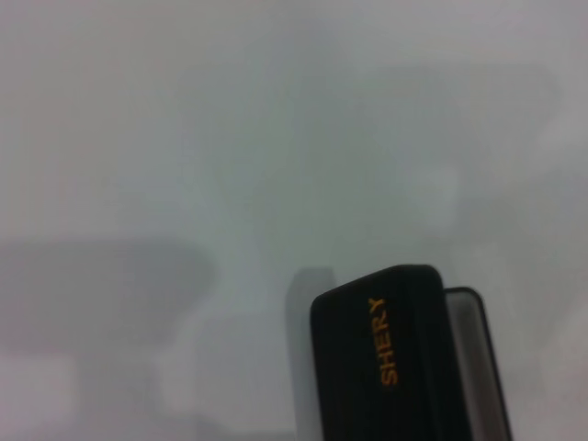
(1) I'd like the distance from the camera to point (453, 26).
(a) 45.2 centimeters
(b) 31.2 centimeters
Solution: (b) 31.2 centimeters
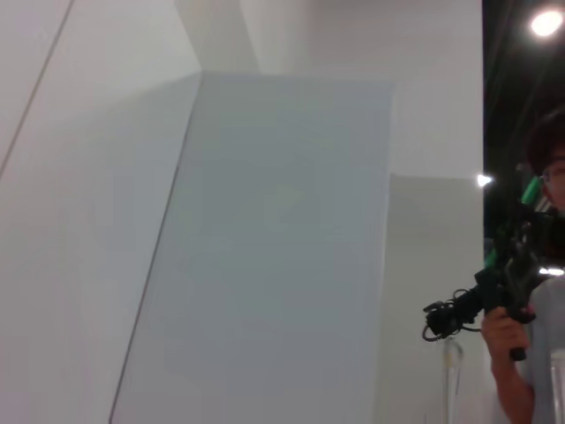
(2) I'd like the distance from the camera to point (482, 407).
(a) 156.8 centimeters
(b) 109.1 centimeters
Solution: (a) 156.8 centimeters
